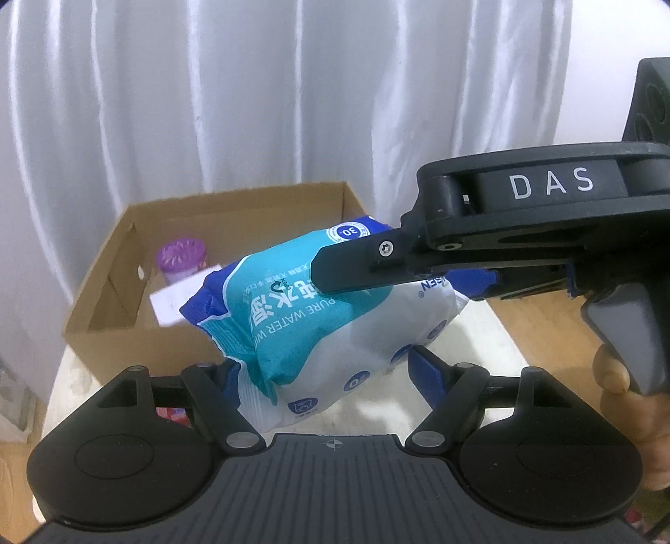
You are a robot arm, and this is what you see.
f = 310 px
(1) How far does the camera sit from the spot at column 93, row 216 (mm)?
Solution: 435
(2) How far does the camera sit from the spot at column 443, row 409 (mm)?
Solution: 75
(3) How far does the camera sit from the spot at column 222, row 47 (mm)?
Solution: 344
